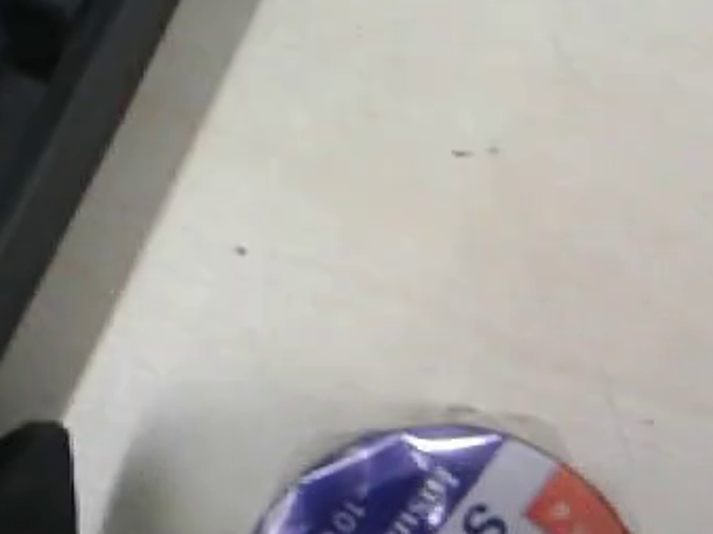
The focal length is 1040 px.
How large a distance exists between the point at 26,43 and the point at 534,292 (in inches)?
3.17

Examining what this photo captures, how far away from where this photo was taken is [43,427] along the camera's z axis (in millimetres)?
115

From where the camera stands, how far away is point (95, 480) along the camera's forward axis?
0.15 m

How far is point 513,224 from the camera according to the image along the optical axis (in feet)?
0.52

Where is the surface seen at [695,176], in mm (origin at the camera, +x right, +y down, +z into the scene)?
(52, -14, 159)

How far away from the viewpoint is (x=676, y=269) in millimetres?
156

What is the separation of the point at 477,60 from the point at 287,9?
3.2 centimetres

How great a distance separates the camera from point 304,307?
0.15 meters

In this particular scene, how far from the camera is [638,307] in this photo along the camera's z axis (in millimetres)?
154

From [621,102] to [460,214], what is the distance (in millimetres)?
32

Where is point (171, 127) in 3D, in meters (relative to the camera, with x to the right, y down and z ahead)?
(-0.029, -0.022, 0.163)

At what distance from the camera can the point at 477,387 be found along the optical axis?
0.15m

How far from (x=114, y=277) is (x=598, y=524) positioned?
0.255 ft

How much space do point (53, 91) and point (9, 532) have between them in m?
0.06

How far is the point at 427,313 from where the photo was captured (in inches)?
6.09

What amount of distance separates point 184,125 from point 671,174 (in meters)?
0.08

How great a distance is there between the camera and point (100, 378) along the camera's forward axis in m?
0.15

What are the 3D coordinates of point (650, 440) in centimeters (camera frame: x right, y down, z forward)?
(4.2, 2.5, 14.9)
